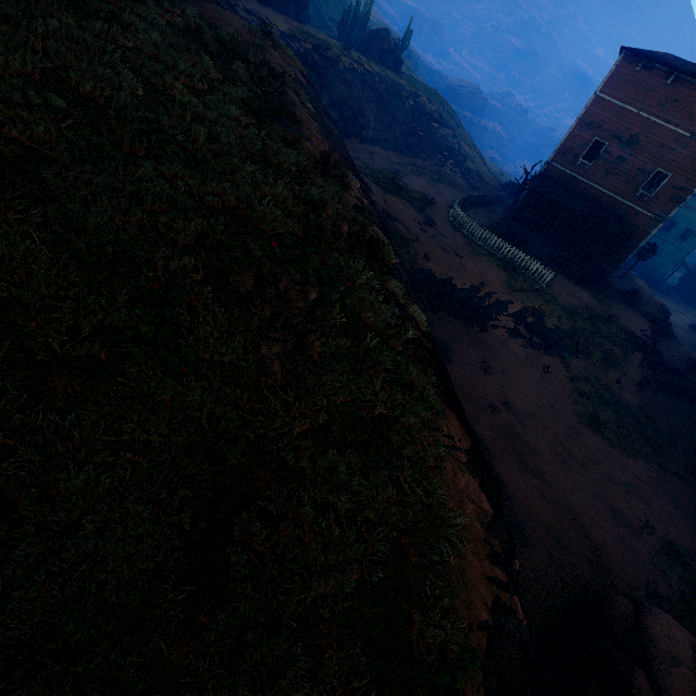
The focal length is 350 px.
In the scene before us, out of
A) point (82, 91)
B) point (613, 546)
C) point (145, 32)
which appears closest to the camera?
point (82, 91)

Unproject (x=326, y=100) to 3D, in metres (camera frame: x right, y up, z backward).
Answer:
(-1.75, 20.43, -28.73)

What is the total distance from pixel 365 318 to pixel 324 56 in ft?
111

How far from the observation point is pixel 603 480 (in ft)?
43.2

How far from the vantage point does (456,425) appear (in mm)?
5566

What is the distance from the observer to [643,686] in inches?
252

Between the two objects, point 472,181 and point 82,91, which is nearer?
point 82,91

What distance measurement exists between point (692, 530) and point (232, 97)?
67.5 feet

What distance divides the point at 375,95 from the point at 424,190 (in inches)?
527

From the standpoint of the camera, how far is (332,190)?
308 inches

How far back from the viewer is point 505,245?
21.7 metres

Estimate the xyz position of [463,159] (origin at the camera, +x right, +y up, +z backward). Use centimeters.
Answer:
(1296, 2111, -3894)

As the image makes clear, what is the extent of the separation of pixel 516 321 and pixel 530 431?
6811 millimetres

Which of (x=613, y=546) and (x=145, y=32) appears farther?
(x=613, y=546)

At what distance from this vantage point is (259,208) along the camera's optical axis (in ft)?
16.4

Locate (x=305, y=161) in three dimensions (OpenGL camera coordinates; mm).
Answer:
(-1032, 4480, -8359)

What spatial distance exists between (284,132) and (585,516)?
48.9 feet

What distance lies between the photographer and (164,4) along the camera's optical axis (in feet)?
31.2

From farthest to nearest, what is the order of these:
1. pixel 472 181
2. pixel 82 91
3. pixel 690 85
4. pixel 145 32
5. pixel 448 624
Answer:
1. pixel 472 181
2. pixel 690 85
3. pixel 145 32
4. pixel 82 91
5. pixel 448 624

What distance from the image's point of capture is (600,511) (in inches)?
470

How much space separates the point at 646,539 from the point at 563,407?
5617 mm

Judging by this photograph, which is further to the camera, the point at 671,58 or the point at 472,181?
the point at 472,181

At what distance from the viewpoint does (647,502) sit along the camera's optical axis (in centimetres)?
1317
